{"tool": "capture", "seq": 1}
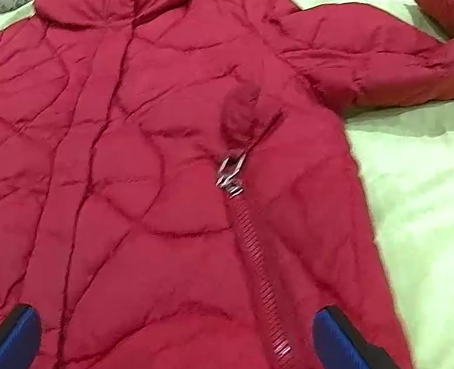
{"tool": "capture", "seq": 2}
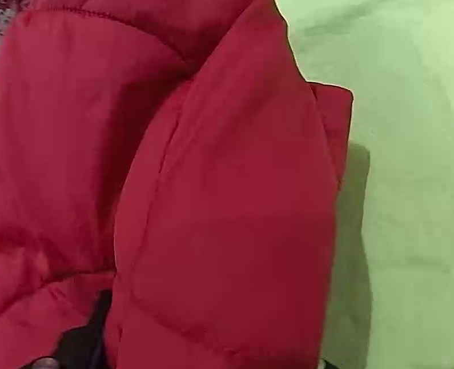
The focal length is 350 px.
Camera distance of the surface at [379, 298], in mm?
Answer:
Approximately 124 mm.
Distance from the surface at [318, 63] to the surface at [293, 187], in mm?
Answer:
About 126 mm apart.
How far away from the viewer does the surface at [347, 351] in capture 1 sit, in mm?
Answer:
Approximately 87 mm.
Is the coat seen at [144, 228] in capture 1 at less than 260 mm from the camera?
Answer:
yep
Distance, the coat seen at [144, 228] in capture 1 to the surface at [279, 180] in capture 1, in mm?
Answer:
About 88 mm apart.
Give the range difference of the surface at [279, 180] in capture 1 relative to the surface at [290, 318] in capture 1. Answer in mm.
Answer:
The surface at [279, 180] in capture 1 is 50 mm farther back.
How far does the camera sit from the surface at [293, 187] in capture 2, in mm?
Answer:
80 mm.
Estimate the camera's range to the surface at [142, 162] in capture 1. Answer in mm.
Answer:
The surface at [142, 162] in capture 1 sits about 220 mm away.
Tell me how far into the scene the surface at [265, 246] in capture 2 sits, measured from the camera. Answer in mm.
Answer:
Roughly 74 mm.
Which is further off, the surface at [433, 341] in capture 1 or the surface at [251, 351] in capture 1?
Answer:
The surface at [433, 341] in capture 1 is the more distant one.
